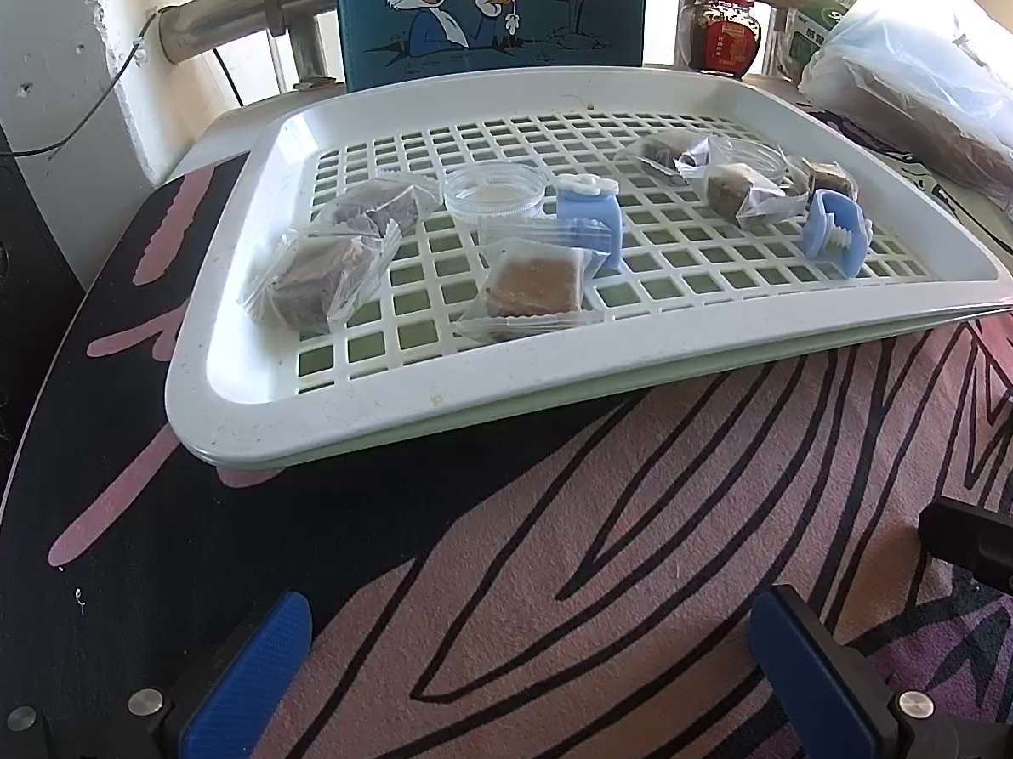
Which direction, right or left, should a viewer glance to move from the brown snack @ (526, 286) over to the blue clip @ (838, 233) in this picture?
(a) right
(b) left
a
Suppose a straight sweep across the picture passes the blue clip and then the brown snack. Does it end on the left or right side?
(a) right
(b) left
b
